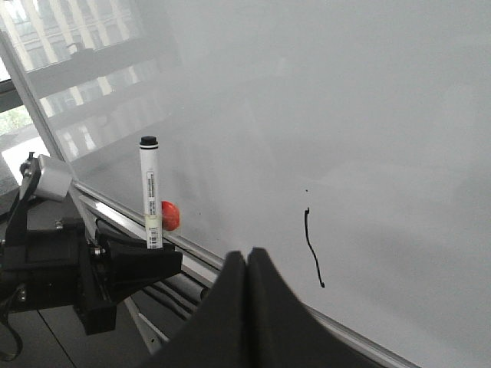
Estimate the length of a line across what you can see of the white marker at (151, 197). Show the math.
True size: about 10.1 cm
Edges: (148, 136), (154, 249)
Apparent size = sqrt((154 - 148)^2 + (249 - 136)^2) = 113 px
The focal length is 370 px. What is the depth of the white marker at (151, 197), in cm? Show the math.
Distance from the camera = focal length * true size / apparent size = 370 * 10.1 / 113 = 33.1 cm
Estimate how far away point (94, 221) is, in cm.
85.4
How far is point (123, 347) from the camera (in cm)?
108.9
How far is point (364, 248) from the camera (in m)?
0.273
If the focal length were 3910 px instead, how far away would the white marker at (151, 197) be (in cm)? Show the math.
Distance from the camera = focal length * true size / apparent size = 3910 * 10.1 / 113 = 349.5 cm
